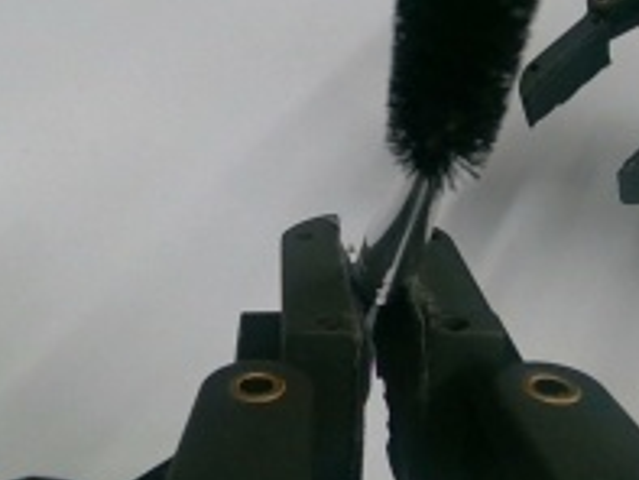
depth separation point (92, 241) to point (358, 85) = 9.6 centimetres
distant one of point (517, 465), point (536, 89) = point (536, 89)
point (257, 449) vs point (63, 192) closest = point (257, 449)
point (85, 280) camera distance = 25.0 centimetres
